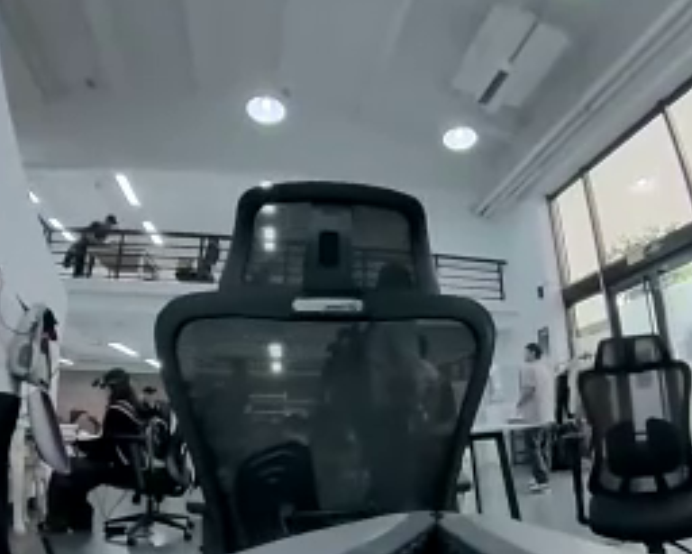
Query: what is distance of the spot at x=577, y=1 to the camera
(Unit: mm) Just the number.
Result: 4220
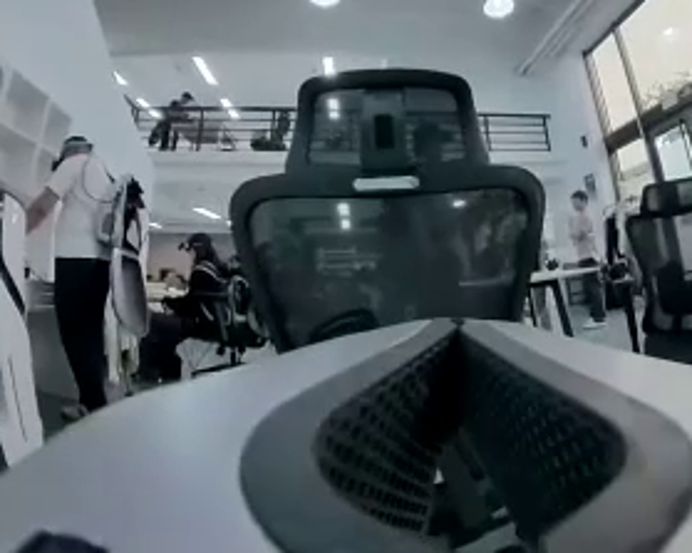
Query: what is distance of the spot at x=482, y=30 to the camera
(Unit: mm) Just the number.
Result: 5840
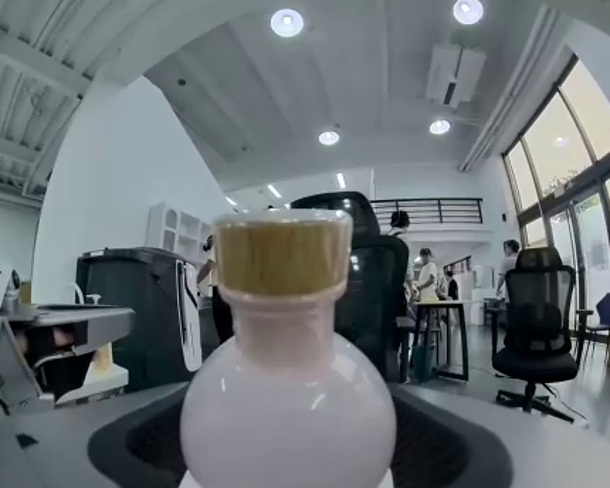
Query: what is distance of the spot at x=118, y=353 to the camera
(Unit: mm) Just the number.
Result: 796
